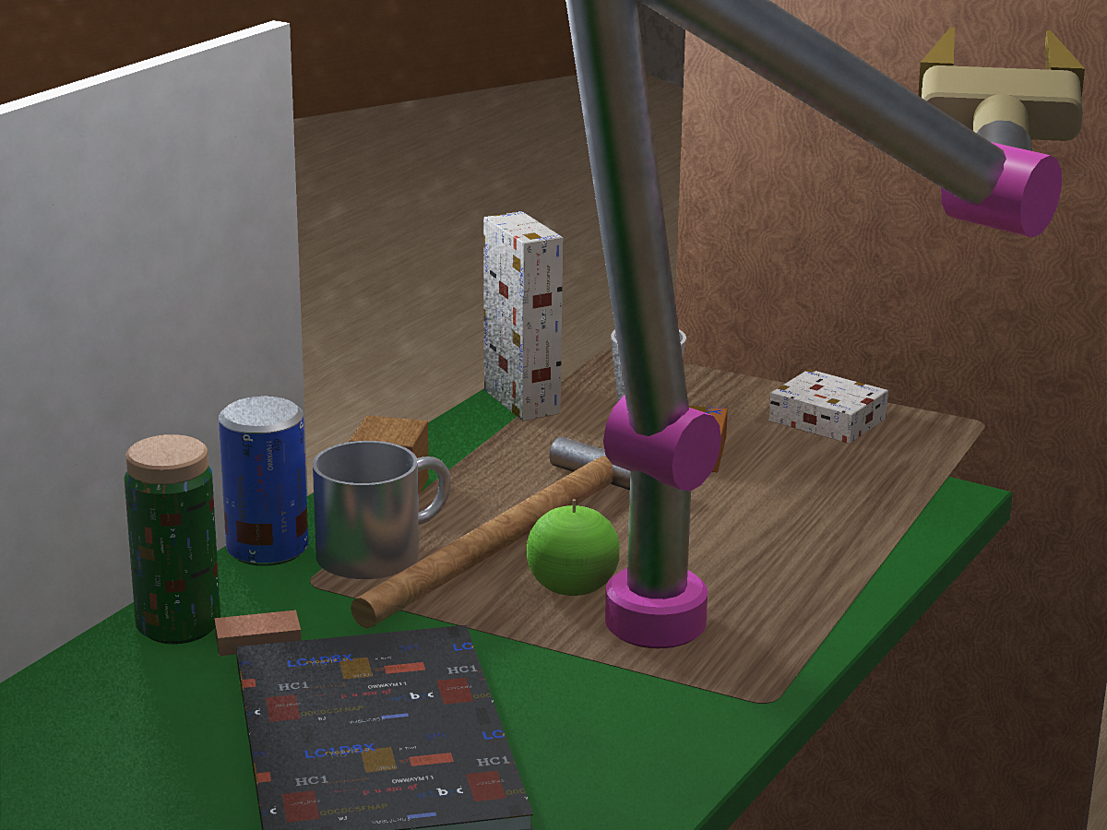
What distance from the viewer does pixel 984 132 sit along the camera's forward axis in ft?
5.003

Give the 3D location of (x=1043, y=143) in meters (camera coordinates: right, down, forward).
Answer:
(0.483, -0.267, 2.067)

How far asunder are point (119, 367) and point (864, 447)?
0.691 m

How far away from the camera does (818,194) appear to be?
2.215 metres

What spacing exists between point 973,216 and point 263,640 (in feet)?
1.960

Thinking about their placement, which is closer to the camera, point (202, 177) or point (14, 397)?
point (14, 397)

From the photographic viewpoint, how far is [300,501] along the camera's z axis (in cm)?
166.3

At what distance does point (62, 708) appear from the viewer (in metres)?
1.472

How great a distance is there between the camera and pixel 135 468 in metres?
1.502

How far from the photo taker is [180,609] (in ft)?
5.046

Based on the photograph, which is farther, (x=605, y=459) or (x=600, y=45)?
(x=605, y=459)

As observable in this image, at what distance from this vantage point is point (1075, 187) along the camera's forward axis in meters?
2.066

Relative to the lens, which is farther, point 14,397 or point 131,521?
point 14,397

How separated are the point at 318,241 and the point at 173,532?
315.6cm

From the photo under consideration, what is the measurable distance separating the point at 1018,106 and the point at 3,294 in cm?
86.1

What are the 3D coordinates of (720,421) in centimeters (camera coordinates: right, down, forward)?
(14.8, 0.6, 186.5)

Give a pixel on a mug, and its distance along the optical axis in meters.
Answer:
(371, 513), 1.628 meters

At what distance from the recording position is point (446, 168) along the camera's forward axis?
5131 mm
